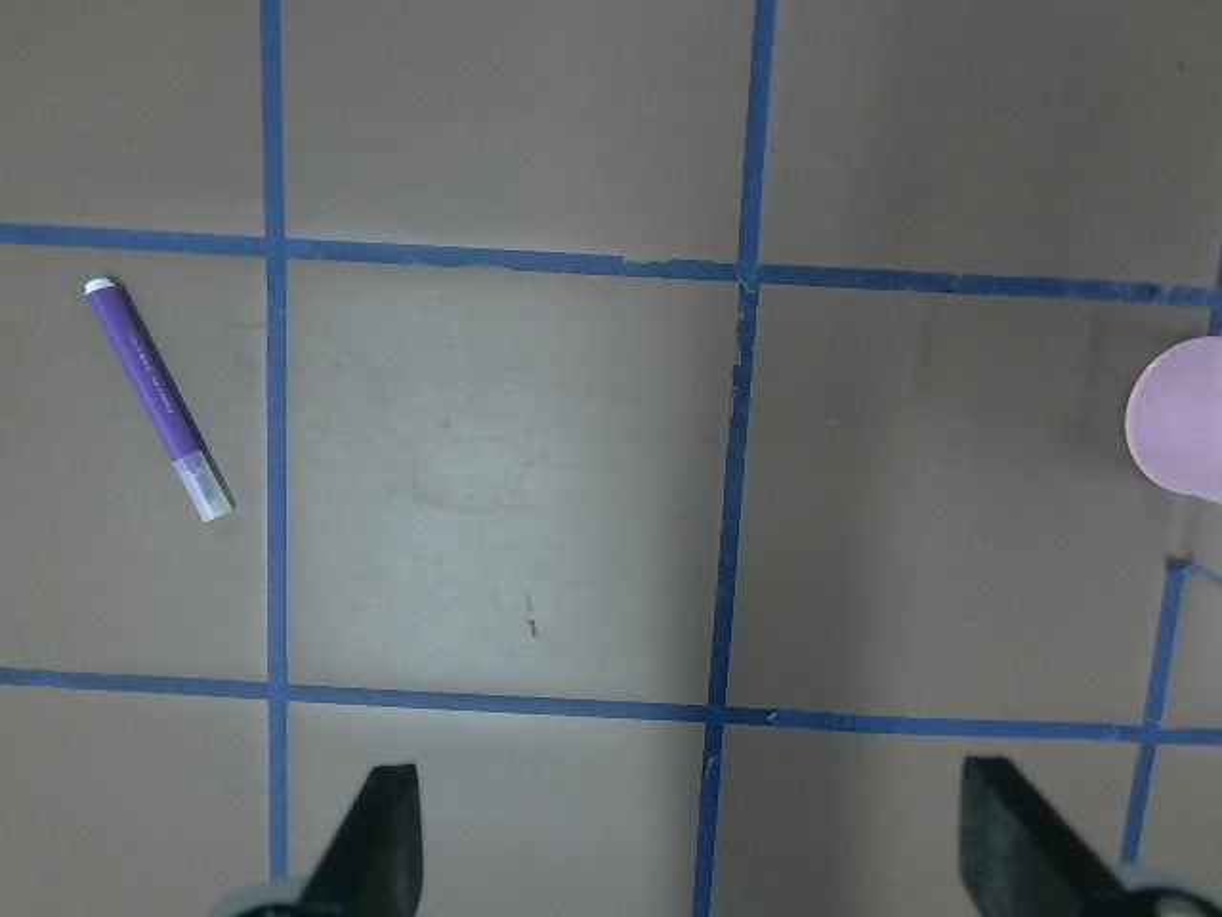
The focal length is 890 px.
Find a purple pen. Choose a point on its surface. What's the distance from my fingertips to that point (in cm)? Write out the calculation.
Where the fingertips would meet: pixel (684, 779), depth ≈ 16.0 cm
Purple pen: pixel (146, 373), depth ≈ 45.2 cm
Ahead = object depth - fingertip depth = 45.2 - 16.0 = 29.2 cm
Right of the fingertips ≈ -25.3 cm
Down from the fingertips ≈ -10.3 cm
Straight-line distance = sqrt(ahead^2 + right^2 + down^2) = sqrt(29.2^2 + (-25.3)^2 + (-10.3)^2) = 40.0 cm
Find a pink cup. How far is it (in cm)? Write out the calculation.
Location: (1173, 421)
Edge pixels: (1174, 348), (1174, 490)
Size in pixels = 490 - 348 = 142 px
True size ≈ 7.3 cm
Depth = focal length * true size / size in pixels = 890 * 7.3 / 142 = 45.8 cm
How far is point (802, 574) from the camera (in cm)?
47.7
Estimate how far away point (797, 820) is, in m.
0.50
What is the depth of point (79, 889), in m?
0.51
